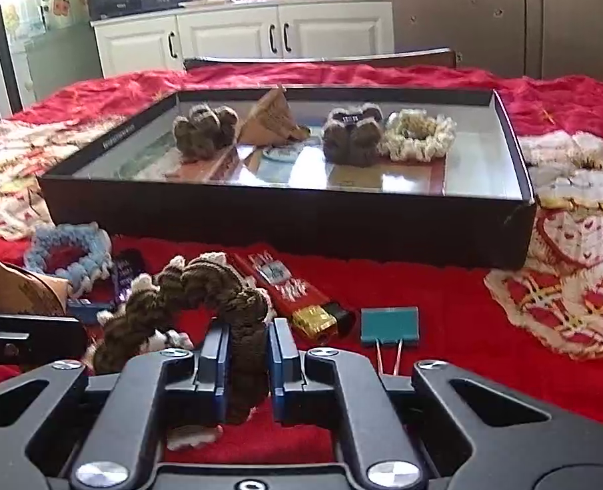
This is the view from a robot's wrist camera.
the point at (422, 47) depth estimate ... 1.33 metres
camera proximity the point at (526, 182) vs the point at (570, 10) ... the point at (526, 182)
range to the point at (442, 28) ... 1.29 metres
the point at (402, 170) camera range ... 0.35 metres
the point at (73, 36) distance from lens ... 1.99 metres
